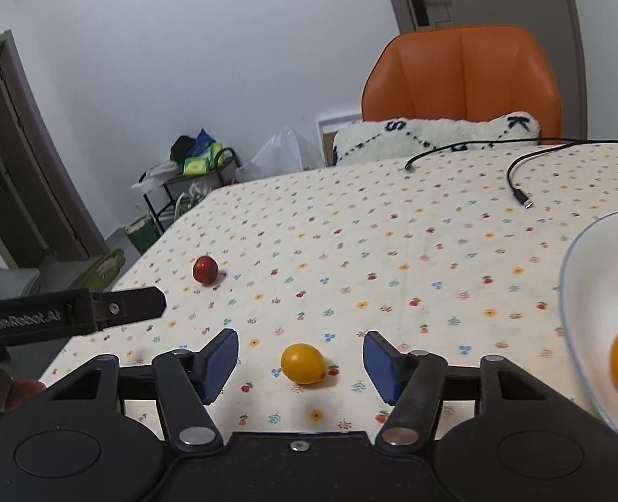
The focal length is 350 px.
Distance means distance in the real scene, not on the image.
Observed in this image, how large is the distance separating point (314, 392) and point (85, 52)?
2.46m

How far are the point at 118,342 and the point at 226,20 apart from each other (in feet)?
5.53

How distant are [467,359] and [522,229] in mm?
139

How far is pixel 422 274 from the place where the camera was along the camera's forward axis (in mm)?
245

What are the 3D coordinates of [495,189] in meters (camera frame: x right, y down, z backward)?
(0.189, -0.063, -0.311)

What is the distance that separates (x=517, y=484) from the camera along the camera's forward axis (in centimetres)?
3.8

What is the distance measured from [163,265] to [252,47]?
59.06 inches

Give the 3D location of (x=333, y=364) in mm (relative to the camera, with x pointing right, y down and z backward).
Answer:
(15, 69, -203)

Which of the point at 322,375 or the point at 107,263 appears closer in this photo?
the point at 322,375

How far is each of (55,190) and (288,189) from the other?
8.566ft

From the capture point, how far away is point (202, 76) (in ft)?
5.32

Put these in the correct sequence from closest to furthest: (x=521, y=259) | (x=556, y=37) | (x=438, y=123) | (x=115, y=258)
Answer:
1. (x=521, y=259)
2. (x=438, y=123)
3. (x=556, y=37)
4. (x=115, y=258)

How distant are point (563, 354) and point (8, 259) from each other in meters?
2.69

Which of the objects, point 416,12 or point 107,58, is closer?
point 416,12

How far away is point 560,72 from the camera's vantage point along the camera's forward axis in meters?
1.11

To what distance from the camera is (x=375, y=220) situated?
325 mm

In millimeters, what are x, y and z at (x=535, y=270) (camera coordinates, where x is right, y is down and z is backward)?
(163, 13, -211)

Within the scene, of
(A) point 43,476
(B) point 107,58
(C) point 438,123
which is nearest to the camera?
(A) point 43,476

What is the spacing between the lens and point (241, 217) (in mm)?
419

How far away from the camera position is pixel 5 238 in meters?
2.47

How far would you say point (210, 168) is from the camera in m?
1.72

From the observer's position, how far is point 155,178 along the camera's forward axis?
1.80m

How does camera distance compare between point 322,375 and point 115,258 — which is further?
point 115,258
